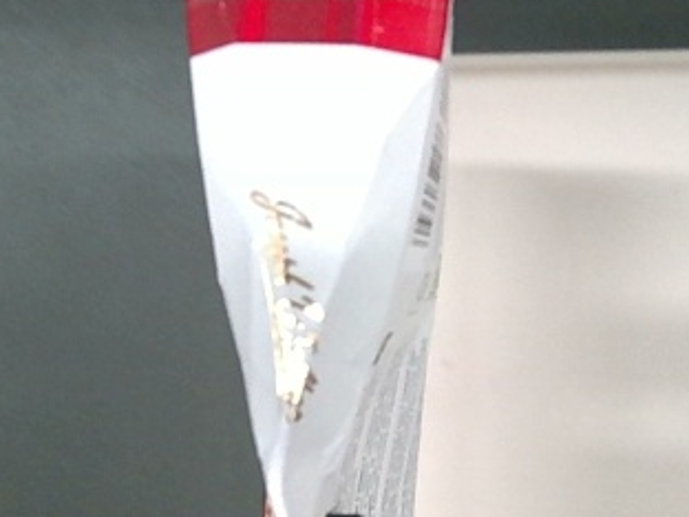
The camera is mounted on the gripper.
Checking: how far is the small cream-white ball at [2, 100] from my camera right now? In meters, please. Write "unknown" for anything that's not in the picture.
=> unknown
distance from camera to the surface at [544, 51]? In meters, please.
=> 0.35
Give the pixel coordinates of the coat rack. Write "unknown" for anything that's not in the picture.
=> unknown
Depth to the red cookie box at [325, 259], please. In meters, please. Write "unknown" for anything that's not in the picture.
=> 0.13
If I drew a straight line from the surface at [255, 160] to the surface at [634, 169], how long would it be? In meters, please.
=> 0.26
